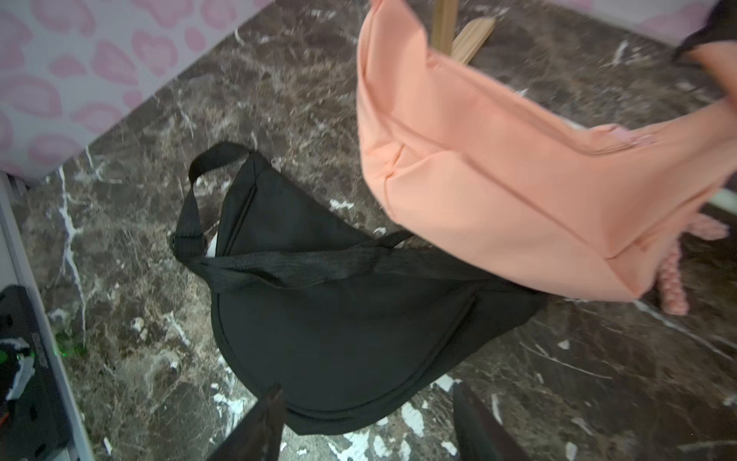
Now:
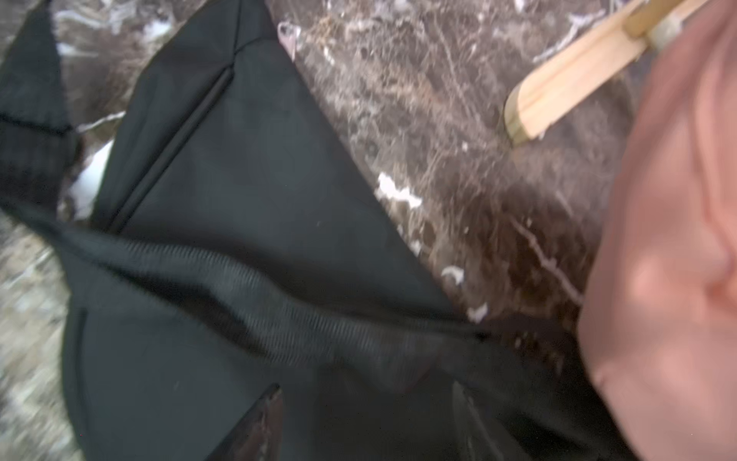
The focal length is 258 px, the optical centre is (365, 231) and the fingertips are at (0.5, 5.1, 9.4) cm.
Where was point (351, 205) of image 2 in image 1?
[317, 217]
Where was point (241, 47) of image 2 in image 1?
[257, 175]
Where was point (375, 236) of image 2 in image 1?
[331, 226]
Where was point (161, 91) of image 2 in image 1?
[231, 204]
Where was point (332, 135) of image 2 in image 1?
[302, 193]
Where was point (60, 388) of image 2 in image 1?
[214, 340]
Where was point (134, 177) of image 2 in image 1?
[227, 239]
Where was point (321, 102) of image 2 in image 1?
[296, 182]
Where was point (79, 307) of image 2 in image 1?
[216, 292]
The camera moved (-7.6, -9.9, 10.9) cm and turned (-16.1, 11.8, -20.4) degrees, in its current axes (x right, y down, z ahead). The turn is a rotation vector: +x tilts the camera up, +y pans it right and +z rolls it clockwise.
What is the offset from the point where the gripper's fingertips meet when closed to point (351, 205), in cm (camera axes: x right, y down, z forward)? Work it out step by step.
Same point in image 1: (317, 217)
Lens distortion: small
With the camera's turn undone = (317, 217) rotated by (16.1, -11.8, 20.4) degrees = (278, 110)
Parallax in y = 110 − 205 = -95 px
Pixels from centre = 110 − 231 = -121 px
Depth = (focal length × move down − pixels from centre × move ahead) ÷ parallax = (258 × (-9.9) − (-121) × 10.9) ÷ (-95) = (-2554.2 − (-1318.9)) ÷ (-95) = -1235.3 ÷ (-95) = 13.0 cm
Right of the camera = (x − centre x) × depth ÷ focal length = (351 − 365) × 13.0 ÷ 258 = -0.7 cm
Down from the camera = (y − centre y) × depth ÷ focal length = (205 − 231) × 13.0 ÷ 258 = -1.3 cm
From the fingertips = (right, down, depth) − fingertips = (-0.7, -1.3, 13.0) − (0.5, 5.1, 9.4) = (-1.2, -6.4, 3.6) cm
Is that point where the fingertips would close? no
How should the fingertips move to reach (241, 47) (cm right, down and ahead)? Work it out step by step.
Same point in image 1: (257, 175)
Lens distortion: small, but non-square pixels can throw off triangulation
Depth ≈ 12.5 cm
Right of the camera ≈ -6.0 cm
Down from the camera ≈ -8.3 cm
From the fingertips = (right, down, depth) − fingertips = (-6.0, -8.3, 12.5) − (0.5, 5.1, 9.4) = (-6.5, -13.4, 3.1) cm
Is that point where the fingertips would close? no
